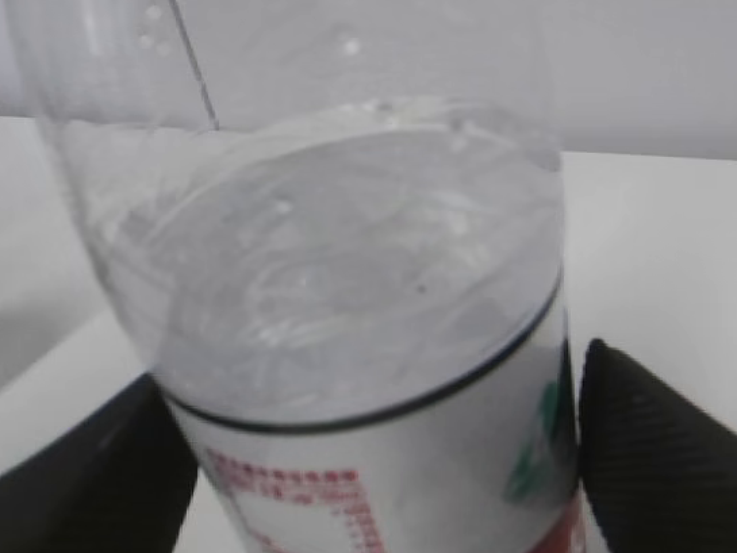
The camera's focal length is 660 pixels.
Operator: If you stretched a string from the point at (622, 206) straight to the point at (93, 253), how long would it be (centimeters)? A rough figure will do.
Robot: 29 centimeters.
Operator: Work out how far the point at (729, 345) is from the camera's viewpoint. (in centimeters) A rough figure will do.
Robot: 23 centimeters.
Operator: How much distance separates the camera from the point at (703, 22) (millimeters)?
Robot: 310 millimeters.
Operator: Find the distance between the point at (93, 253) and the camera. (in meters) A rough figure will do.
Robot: 0.39 meters.
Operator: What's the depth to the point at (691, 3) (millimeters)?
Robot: 308 millimeters.
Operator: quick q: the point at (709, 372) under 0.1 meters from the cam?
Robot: No.
